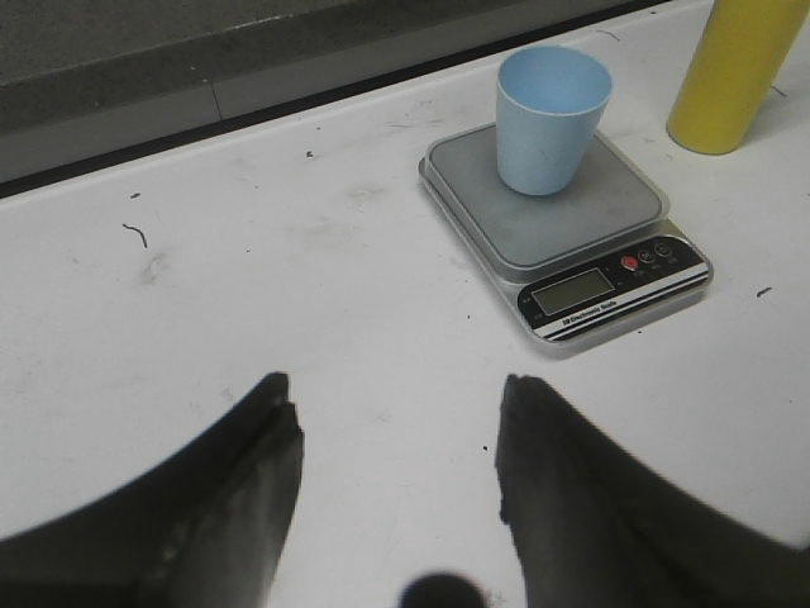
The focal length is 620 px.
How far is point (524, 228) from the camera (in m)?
0.437
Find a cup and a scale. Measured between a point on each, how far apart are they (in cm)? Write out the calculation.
Cup: pixel (554, 89), depth ≈ 44.2 cm
Scale: pixel (589, 262), depth ≈ 43.7 cm
Gap in the image plane ≈ 12.5 cm
Depth gap = 44.2 - 43.7 = 0.5 cm
Distance = √(gap in the image plane² + depth gap²) = √(12.5² + 0.5²) = 12.5 cm
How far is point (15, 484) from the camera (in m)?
0.363
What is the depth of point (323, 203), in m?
0.506
